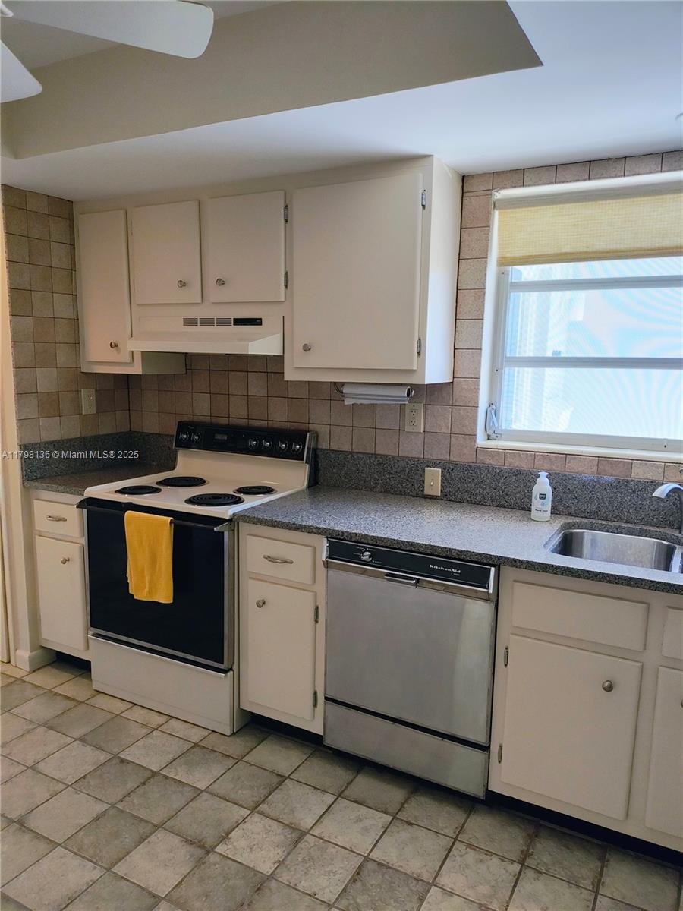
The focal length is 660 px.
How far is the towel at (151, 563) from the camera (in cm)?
255.4
